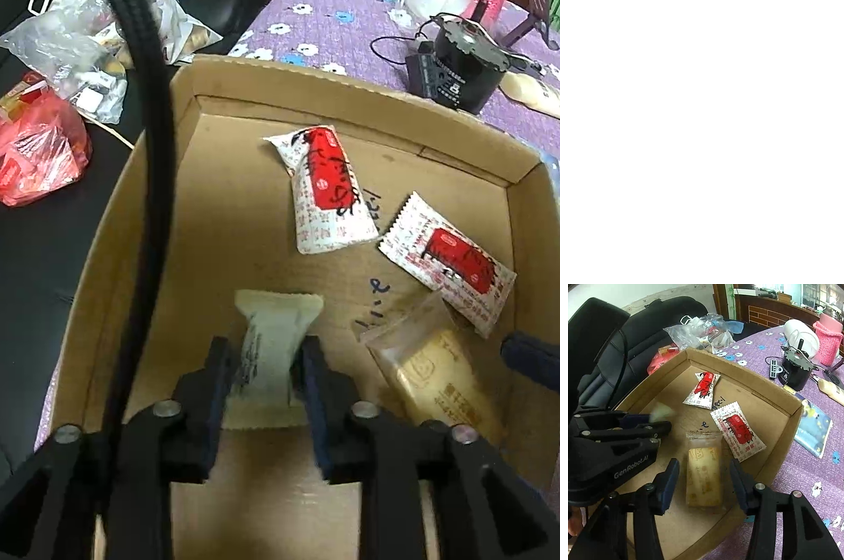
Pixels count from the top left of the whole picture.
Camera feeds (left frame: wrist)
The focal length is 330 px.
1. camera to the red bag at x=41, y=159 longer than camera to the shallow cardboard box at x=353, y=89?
yes
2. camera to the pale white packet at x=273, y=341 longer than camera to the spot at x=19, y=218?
no
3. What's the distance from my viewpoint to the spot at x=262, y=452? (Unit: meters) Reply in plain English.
The range from the camera to the spot at x=262, y=452 is 0.120 m.
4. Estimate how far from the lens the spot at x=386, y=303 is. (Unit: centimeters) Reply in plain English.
In this image, the depth of the spot at x=386, y=303 is roughly 13.8 cm.
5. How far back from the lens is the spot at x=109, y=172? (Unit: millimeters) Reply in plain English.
In this image, the depth of the spot at x=109, y=172 is roughly 525 mm.
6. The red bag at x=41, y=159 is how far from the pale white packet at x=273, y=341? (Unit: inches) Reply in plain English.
In the real scene, the pale white packet at x=273, y=341 and the red bag at x=41, y=159 are separated by 22.9 in, point to point.
